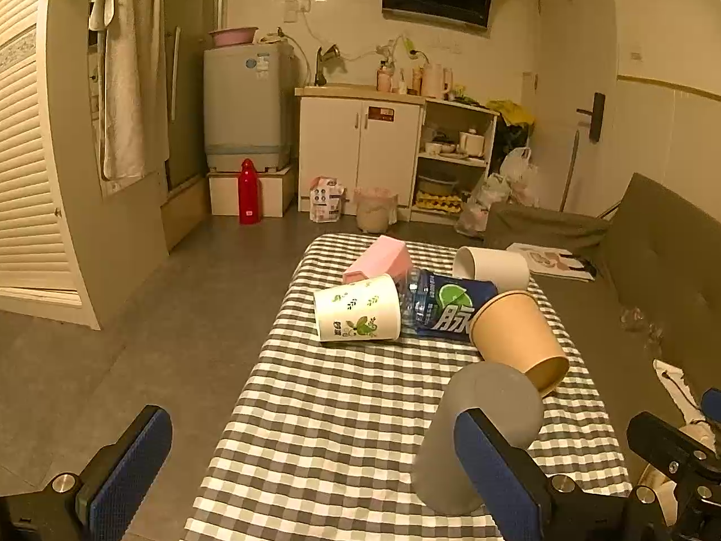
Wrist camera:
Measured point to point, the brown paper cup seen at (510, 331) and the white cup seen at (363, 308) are 14.7 centimetres apart.
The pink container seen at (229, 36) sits 152.1 centimetres from the camera.
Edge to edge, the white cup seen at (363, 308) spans 5.7 centimetres.
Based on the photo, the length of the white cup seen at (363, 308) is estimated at 8.4 centimetres.
